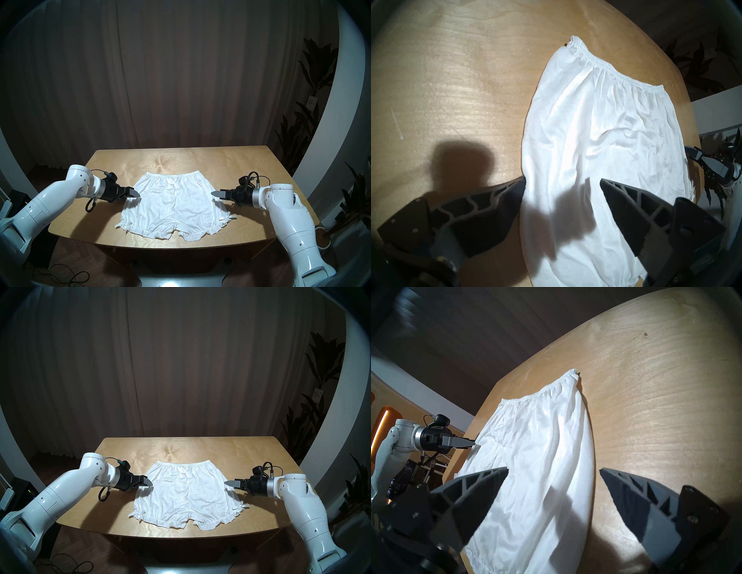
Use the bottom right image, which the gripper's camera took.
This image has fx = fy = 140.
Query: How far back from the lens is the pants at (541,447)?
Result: 19.0 cm
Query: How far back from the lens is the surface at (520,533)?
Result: 13.8 cm
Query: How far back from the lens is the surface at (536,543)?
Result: 12.1 cm
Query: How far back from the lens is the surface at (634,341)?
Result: 18.0 cm
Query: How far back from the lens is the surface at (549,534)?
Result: 11.7 cm
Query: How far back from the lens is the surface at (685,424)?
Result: 9.4 cm
